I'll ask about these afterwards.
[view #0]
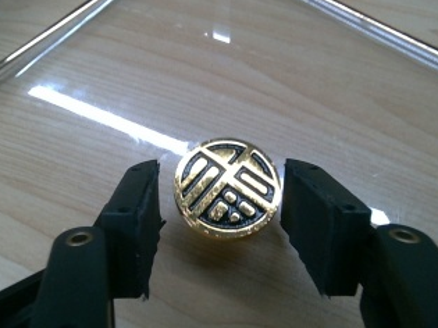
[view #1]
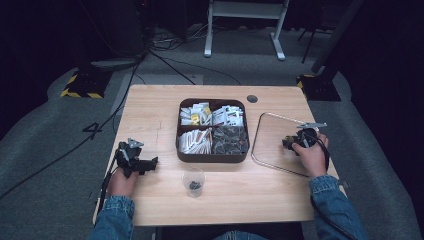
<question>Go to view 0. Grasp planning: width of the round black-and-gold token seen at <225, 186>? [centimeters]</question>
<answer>3.0 centimeters</answer>
